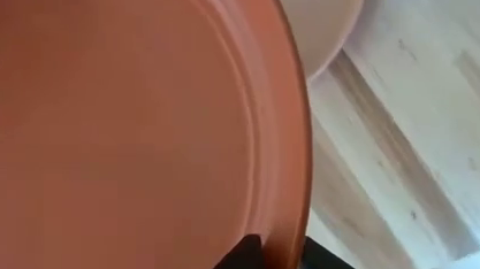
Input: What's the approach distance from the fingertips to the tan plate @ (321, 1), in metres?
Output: 0.190 metres
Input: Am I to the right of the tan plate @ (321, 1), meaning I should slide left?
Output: no
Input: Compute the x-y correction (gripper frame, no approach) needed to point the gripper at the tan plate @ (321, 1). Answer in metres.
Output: right by 0.040 metres and up by 0.089 metres
